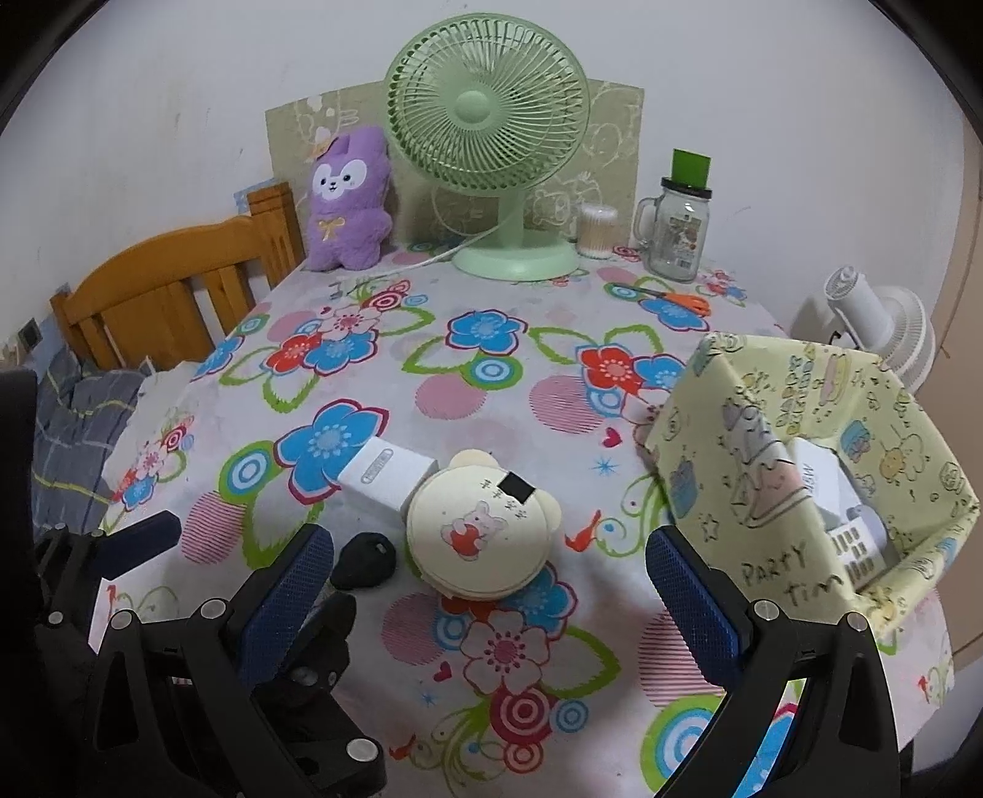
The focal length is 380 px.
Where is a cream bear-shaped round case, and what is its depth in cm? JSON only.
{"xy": [483, 531], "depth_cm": 18.3}
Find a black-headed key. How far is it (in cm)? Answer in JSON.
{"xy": [363, 559], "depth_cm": 18.3}
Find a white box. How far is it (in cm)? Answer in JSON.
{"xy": [386, 477], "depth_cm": 19.9}
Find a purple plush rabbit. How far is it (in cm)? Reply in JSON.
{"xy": [346, 200], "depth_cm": 42.6}
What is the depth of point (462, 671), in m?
0.146
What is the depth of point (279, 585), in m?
0.076
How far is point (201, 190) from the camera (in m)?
0.449
